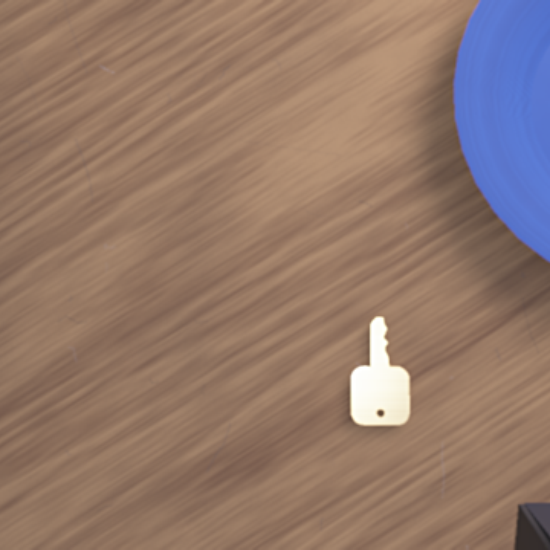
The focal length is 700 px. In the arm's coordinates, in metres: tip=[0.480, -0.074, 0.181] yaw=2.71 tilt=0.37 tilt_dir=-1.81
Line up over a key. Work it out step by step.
Key: at (379, 385)
Spot straight below the gripper: (285, 399)
Offset right in the picture ≈ 0.043 m
Offset up in the picture ≈ 0.005 m
Picture right, in the arm's axes = (cos(yaw), sin(yaw)) = (cos(2.71), sin(2.71)) = (-0.908, 0.418)
Picture up, in the arm's axes = (-sin(yaw), cos(yaw)) = (-0.418, -0.908)
Move = offset right × picture right + offset up × picture up = 0.043 × (-0.908, 0.418) + 0.005 × (-0.418, -0.908) = (-0.041, 0.013) m
Goal = tip + move = (0.480, -0.074) + (-0.041, 0.013) = (0.439, -0.061) m
Distance to move = √((-0.041)² + 0.013²) = 0.043 m
Lined up already (within 0.02 m)? 0.043 ≥ 0.02, so no
